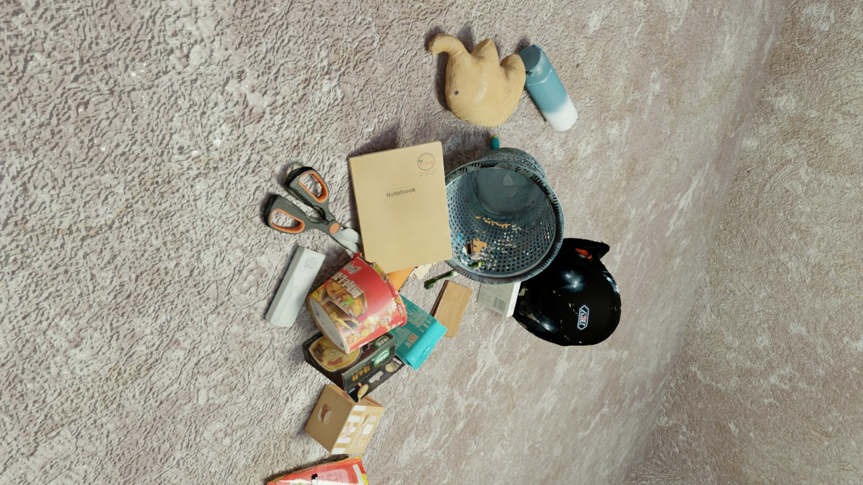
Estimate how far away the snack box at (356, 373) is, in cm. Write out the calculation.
Edge pixels: (307, 363), (404, 363)
Physical span parallel to the image plane ≈ 15.8 cm
Span in the image = 404 − 307 = 97 px
Focal length ≈ 620 px
Depth = focal length × physical span ÷ span in the image = 620 × 15.8 ÷ 97 = 101.0 cm
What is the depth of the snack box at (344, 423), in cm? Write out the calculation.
Edge pixels: (365, 397), (337, 454)
Physical span parallel to the image plane ≈ 11.4 cm
Span in the image = √((365 − 337)² + (454 − 397)²) = 64 px
Depth = focal length × physical span ÷ span in the image = 620 × 11.4 ÷ 64 = 110.4 cm
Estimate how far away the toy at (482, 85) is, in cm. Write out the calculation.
Edge pixels: (434, 36), (503, 122)
Physical span parallel to the image plane ≈ 18.5 cm
Span in the image = √((503 − 434)² + (122 − 36)²) = 110 px
Depth = focal length × physical span ÷ span in the image = 620 × 18.5 ÷ 110 = 104.3 cm
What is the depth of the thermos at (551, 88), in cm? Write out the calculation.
Edge pixels: (523, 48), (568, 129)
Physical span parallel to the image plane ≈ 18.2 cm
Span in the image = √((568 − 523)² + (129 − 48)²) = 93 px
Depth = focal length × physical span ÷ span in the image = 620 × 18.2 ÷ 93 = 121.3 cm
